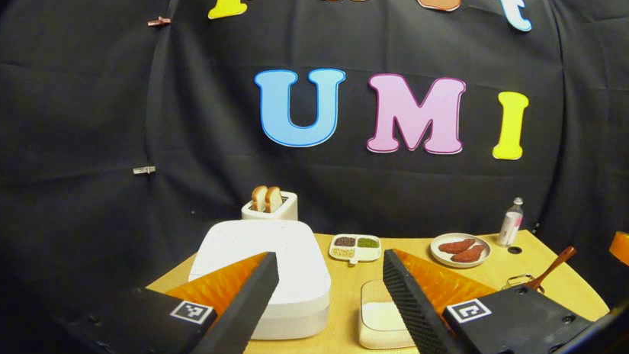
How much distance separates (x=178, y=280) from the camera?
1.690 feet

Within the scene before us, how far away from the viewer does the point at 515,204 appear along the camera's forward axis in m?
0.577

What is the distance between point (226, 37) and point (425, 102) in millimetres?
825

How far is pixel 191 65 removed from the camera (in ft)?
2.622

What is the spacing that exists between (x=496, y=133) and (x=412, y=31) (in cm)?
53.0

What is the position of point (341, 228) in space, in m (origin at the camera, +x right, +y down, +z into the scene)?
(0.098, 0.222, 0.898)

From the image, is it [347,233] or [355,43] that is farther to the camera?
[347,233]

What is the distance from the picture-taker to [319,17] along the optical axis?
0.718 metres

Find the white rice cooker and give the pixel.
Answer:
(299, 279)

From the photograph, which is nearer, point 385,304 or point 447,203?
point 385,304

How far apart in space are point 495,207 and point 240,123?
3.407 feet

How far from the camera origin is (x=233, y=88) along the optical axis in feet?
2.760

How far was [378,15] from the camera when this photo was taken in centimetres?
68.1

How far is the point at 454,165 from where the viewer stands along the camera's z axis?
0.757 metres

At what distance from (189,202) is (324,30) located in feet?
3.104

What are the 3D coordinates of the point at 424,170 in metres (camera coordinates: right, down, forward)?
(0.379, -0.017, 0.785)

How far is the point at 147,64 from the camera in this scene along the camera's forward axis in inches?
29.23
